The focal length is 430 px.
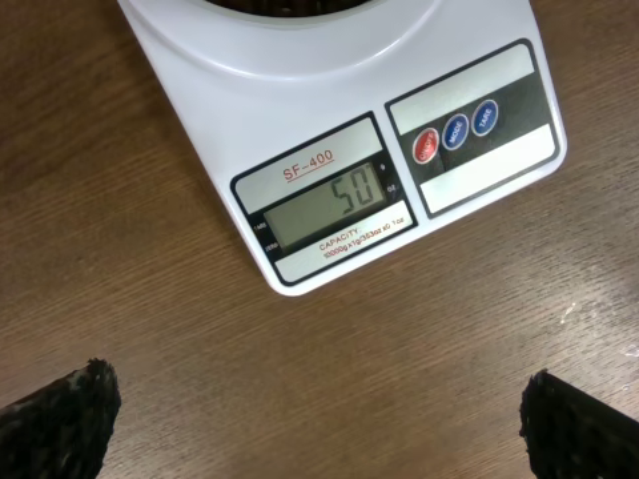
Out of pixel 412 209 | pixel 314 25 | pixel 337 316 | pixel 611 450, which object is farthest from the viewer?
pixel 337 316

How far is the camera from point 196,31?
0.161 metres

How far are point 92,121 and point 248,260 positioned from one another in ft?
0.308

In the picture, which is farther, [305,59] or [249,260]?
[249,260]

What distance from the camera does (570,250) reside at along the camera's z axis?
220 mm

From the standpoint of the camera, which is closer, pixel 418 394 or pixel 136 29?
pixel 136 29

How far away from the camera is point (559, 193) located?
21.5 cm

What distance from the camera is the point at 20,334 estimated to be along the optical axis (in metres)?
0.209

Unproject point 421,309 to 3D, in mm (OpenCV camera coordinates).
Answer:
(52, 36, 220)

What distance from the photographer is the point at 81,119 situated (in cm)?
19.5

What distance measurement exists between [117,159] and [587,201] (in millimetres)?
231

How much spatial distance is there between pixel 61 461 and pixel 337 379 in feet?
0.511

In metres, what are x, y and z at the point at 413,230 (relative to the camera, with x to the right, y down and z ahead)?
(0.043, -0.004, 0.198)

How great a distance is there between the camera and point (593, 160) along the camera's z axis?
0.213m

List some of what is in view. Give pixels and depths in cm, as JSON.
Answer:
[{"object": "scale", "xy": [302, 80], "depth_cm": 17.3}]

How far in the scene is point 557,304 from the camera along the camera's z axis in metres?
0.225

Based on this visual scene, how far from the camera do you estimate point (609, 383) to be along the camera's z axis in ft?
0.769

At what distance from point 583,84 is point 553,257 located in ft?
0.284
